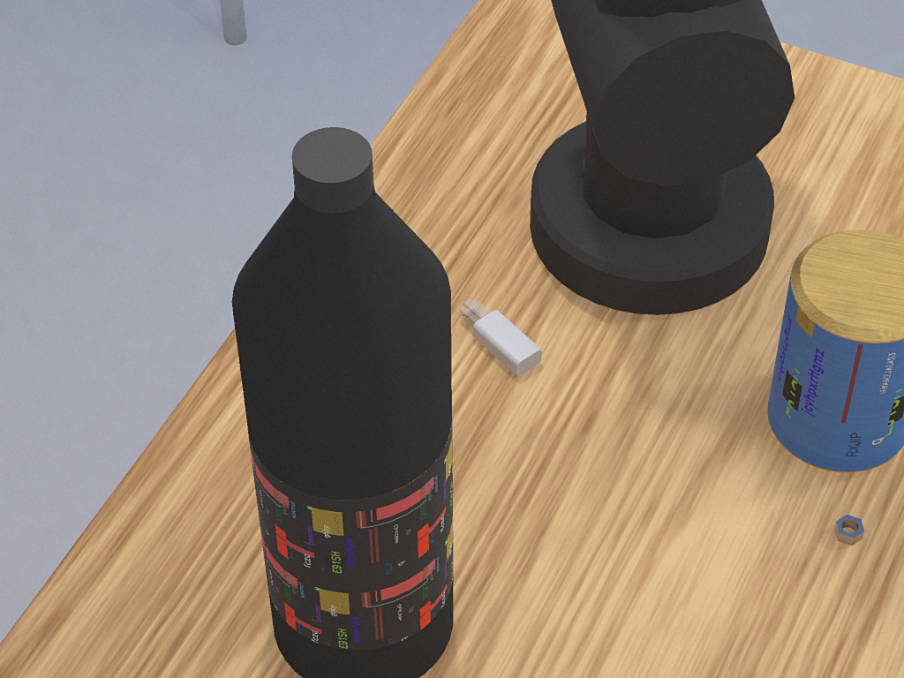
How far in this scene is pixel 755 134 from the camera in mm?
1046

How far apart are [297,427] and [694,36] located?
0.304 meters

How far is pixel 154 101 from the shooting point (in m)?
2.457

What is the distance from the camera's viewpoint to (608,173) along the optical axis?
1.097m

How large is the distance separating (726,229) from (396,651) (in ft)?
1.052

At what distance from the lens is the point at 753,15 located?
3.315ft

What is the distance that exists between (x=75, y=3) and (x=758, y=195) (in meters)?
1.615

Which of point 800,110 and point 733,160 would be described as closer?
point 733,160

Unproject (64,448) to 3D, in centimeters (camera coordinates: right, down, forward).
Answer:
(-39.9, 11.3, 211.1)

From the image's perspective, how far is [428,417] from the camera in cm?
83.8

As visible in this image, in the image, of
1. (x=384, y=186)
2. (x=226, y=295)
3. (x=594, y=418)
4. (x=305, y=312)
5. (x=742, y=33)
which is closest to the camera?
(x=305, y=312)

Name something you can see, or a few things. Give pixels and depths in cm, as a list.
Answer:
- bottle (350, 422): 81.4 cm
- plug (500, 337): 110.1 cm

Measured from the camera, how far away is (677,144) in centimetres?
104.1

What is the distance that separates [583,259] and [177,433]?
237 millimetres

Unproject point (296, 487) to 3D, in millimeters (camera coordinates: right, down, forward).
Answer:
(-65, 62, 855)

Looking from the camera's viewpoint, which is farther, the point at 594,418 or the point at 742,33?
the point at 594,418

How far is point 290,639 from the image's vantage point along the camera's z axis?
0.959m

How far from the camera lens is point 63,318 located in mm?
2230
